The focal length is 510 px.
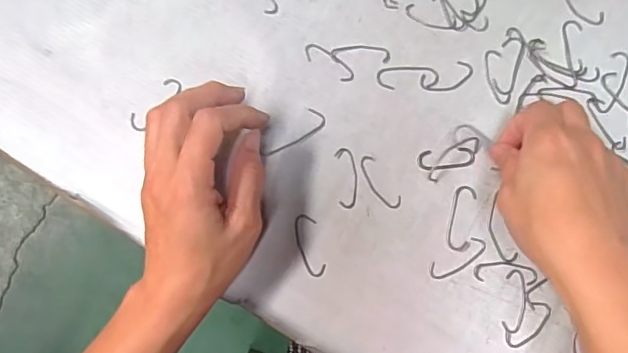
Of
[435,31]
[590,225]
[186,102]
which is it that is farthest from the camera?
[435,31]

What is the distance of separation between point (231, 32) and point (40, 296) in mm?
1025

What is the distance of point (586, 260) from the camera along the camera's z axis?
241 millimetres

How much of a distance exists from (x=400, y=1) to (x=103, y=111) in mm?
222

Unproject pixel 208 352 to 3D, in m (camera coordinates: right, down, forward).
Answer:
(-0.222, 0.370, 1.074)

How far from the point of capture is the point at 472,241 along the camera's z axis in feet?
1.094

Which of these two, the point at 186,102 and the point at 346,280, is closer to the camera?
the point at 186,102

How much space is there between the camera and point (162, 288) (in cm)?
28.5

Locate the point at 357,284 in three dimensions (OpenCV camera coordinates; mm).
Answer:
(28, 70, 326)

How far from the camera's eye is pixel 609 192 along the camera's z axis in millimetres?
259

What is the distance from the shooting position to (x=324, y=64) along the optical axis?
0.354m

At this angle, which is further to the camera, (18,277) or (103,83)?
(18,277)

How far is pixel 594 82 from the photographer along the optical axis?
355 mm

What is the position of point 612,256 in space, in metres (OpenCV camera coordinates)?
(0.141, 0.038, 0.237)

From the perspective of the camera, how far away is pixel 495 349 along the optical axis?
318 mm

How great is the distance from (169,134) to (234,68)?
89 millimetres

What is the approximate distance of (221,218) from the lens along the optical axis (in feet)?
0.930

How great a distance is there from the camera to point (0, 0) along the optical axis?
14.43 inches

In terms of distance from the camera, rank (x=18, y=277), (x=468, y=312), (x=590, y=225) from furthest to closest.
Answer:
(x=18, y=277)
(x=468, y=312)
(x=590, y=225)

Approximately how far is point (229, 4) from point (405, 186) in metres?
0.178

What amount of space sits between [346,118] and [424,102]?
5.6cm

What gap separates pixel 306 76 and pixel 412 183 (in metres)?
0.104

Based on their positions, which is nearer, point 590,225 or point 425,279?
point 590,225
